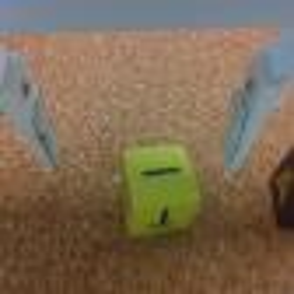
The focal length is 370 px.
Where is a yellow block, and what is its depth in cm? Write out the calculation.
Location: (162, 190)
Opposite edges: (154, 149), (167, 228)
Span in pixels = √((167 − 154)² + (228 − 149)²) = 80 px
Physical span ≈ 4.2 cm
Depth = focal length × physical span / span in pixels = 370 × 4.2 / 80 = 19.4 cm
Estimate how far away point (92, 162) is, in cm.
22.7
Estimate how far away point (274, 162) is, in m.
0.24
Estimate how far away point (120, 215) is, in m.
0.21
